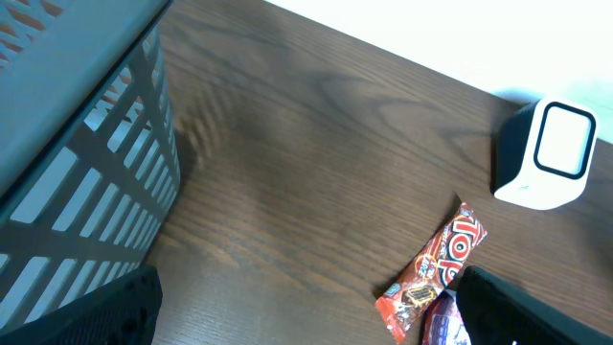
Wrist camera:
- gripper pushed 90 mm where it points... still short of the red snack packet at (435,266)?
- yes
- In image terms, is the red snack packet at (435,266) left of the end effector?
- no
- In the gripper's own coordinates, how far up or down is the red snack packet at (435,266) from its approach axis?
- down 175 mm
